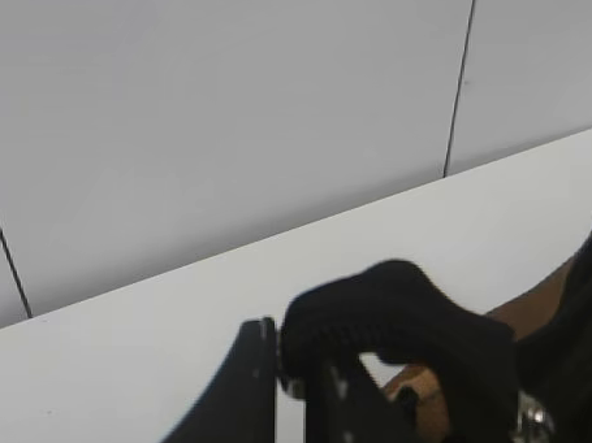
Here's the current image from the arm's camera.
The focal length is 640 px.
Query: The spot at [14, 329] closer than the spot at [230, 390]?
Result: no
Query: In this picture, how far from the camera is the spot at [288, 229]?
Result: approx. 56.5 centimetres
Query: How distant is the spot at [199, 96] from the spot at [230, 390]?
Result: approx. 37.3 centimetres
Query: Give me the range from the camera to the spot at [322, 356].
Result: approx. 10.3 centimetres
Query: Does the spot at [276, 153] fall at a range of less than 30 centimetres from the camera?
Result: no
